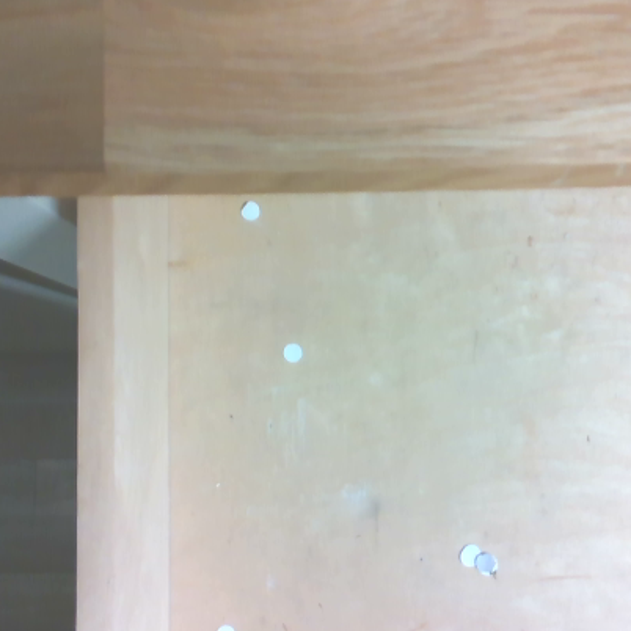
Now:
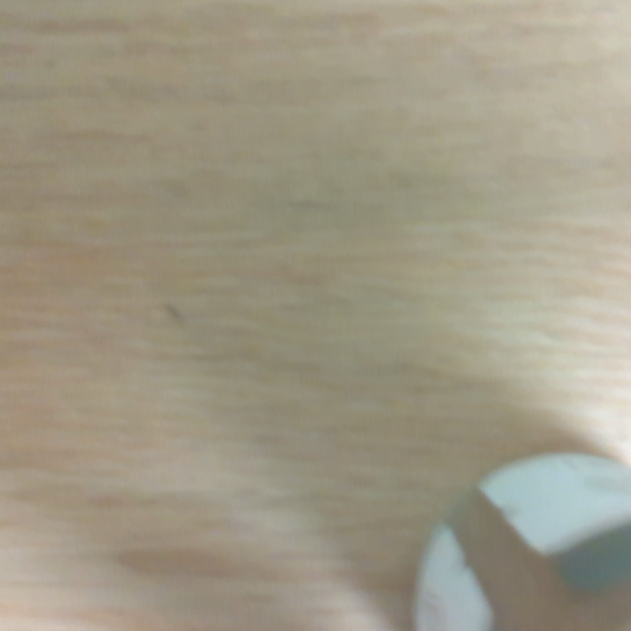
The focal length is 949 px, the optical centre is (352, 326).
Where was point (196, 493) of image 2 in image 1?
out of view
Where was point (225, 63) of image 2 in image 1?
out of view
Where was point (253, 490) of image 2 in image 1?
out of view
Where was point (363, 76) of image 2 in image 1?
out of view
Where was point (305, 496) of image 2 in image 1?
out of view
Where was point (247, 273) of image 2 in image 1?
out of view
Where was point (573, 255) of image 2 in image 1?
out of view
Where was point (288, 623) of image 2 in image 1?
out of view
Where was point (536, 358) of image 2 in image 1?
out of view
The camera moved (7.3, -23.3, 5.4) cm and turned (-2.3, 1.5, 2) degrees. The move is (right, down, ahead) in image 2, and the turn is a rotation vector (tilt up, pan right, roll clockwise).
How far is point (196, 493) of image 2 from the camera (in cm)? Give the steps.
In image 1: out of view, so can't triangulate
Depth by eye ≈ 15.3 cm
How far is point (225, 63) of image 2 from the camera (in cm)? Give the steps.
In image 1: out of view, so can't triangulate
Depth by eye ≈ 15.3 cm
